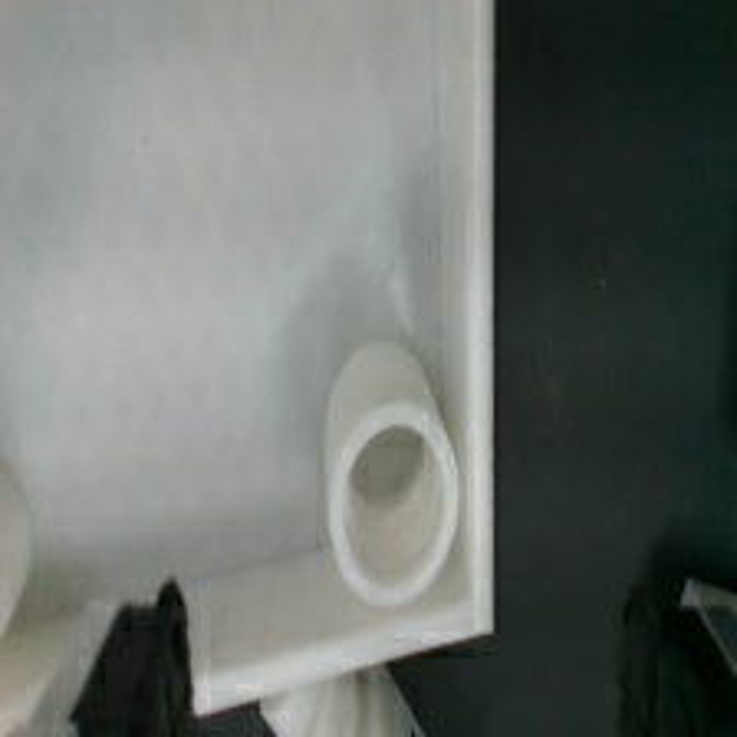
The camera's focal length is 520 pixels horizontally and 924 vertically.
Depth to the spot at (254, 215), please. In centimetres, please. No need to be exact.
14 centimetres
depth of the spot at (646, 317)
In centimetres, please. No need to be exact.
16 centimetres
Distance of the spot at (254, 215) relative to the spot at (712, 57), in centimetres? No need to be exact.
13 centimetres
Report the depth value at the spot at (587, 106). In centimetres, please. No need to be exact.
15 centimetres
Which one is closer to the lens, the spot at (597, 106) or the spot at (623, 439), in this image?
the spot at (597, 106)
